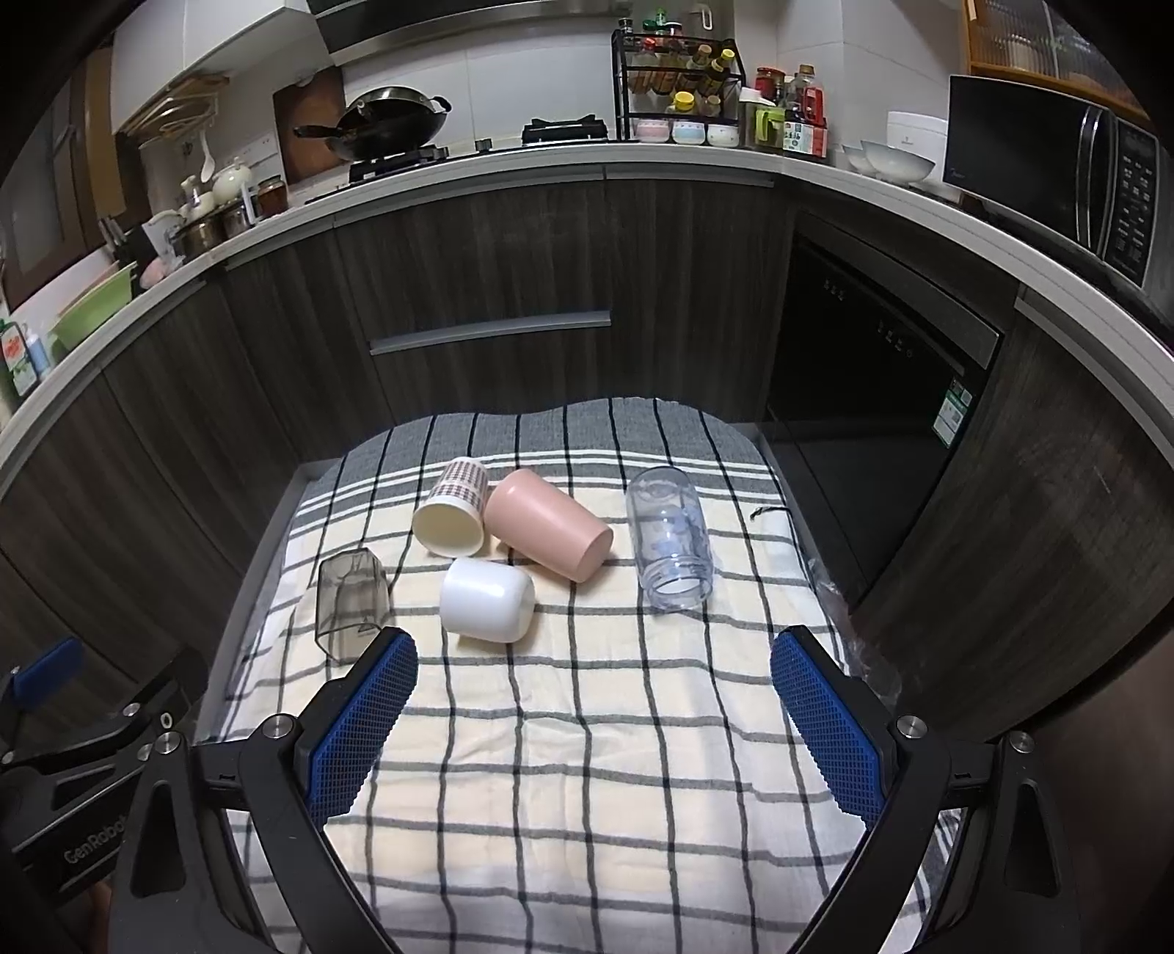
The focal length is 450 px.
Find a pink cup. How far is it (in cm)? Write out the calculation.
Location: (532, 514)
Opposite edges: (493, 489), (602, 564)
Apparent size = sqrt((602 - 493)^2 + (564 - 489)^2) = 132 px
Real size ≈ 12.1 cm
Depth = focal length * real size / apparent size = 450 * 12.1 / 132 = 41.2 cm
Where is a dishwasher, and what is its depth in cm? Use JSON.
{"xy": [882, 362], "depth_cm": 58.5}
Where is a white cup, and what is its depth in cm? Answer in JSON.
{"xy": [486, 601], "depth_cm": 34.4}
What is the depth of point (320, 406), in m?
1.073
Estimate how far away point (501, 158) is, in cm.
67.2
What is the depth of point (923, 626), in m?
0.529
